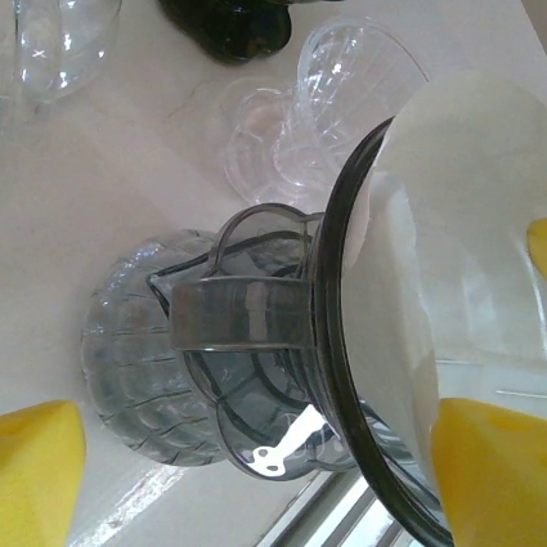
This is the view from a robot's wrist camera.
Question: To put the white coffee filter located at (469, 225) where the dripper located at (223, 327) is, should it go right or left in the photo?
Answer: Left.

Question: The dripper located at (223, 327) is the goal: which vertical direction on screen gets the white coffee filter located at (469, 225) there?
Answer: Down.

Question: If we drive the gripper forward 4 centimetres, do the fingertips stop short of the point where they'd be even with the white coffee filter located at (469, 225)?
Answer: Yes.

